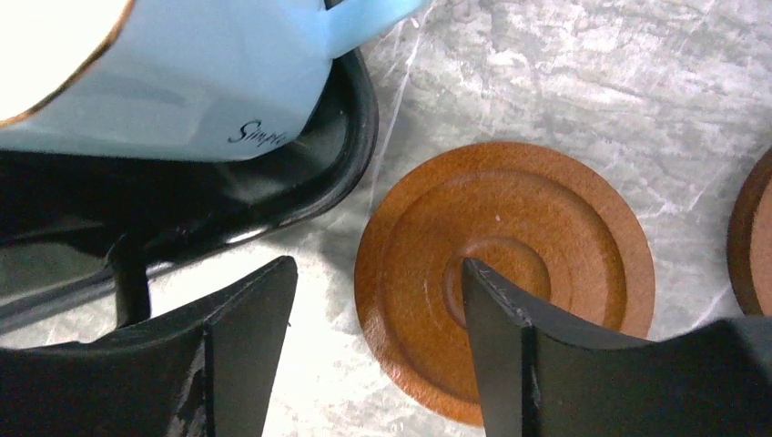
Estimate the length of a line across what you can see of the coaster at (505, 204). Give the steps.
Real size ≈ 10.8 cm
Edges: (367, 340), (624, 201)
Size in pixels = √((624 - 367)² + (340 - 201)²) = 292 px
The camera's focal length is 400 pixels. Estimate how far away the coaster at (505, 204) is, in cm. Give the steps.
Distance from the camera = focal length · real size / size in pixels = 400 · 10.8 / 292 = 14.8 cm
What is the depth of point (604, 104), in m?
0.15
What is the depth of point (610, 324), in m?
0.14
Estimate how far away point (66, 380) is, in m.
0.05
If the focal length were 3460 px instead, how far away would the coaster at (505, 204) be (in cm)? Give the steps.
Distance from the camera = focal length · real size / size in pixels = 3460 · 10.8 / 292 = 128.0 cm
